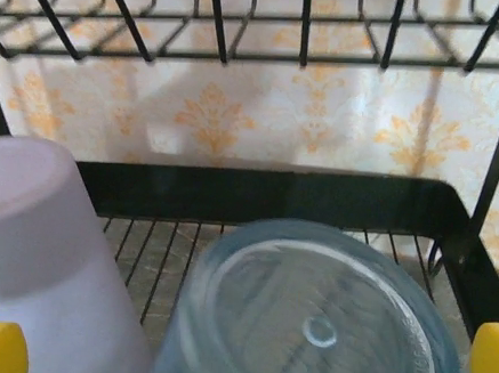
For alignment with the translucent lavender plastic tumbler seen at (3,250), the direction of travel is left.
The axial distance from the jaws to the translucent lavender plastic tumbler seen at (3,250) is 2.0 inches.
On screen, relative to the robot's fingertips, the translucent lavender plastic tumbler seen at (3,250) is higher.
